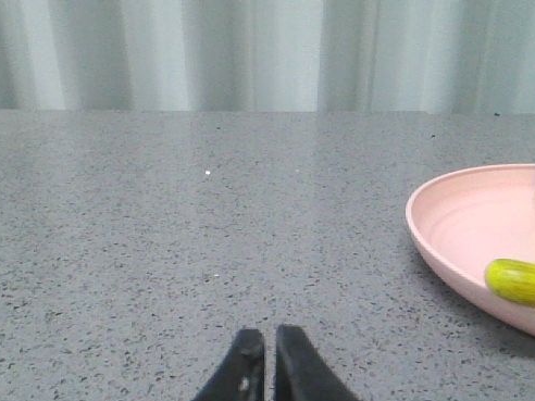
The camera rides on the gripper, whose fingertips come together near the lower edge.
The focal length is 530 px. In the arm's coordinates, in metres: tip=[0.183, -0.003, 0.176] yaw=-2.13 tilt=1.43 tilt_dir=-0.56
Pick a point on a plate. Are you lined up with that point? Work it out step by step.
Plate: pixel (481, 214)
Spot straight below the gripper: below the picture
Error right in the picture ≈ 0.143 m
Error up in the picture ≈ 0.223 m
Picture right, in the arm's axes = (cos(yaw), sin(yaw)) = (cos(-2.13), sin(-2.13)) = (-0.531, -0.848)
Picture up, in the arm's axes = (-sin(yaw), cos(yaw)) = (0.848, -0.531)
Move = error right * picture right + error up * picture up = 0.143 * (-0.531, -0.848) + 0.223 * (0.848, -0.531) = (0.113, -0.240) m
New position = tip + move = (0.183, -0.003) + (0.113, -0.240) = (0.296, -0.243) m
Distance to move = sqrt(0.113^2 + (-0.240)^2) = 0.265 m
Lined up (within 0.02 m)? 0.265 >= 0.02, so no
